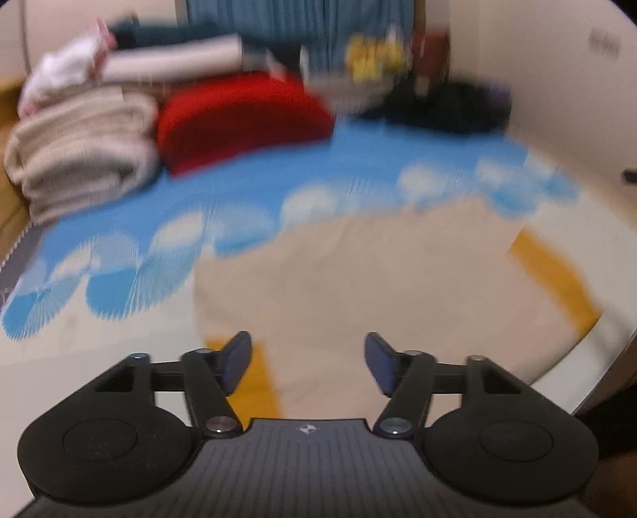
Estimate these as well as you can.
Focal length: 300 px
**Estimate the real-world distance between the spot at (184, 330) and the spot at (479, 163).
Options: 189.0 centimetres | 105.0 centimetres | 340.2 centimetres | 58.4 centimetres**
105.0 centimetres

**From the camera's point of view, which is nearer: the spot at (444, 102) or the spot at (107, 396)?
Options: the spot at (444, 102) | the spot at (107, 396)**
the spot at (107, 396)

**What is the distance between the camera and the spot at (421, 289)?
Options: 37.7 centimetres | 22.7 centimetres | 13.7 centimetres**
37.7 centimetres

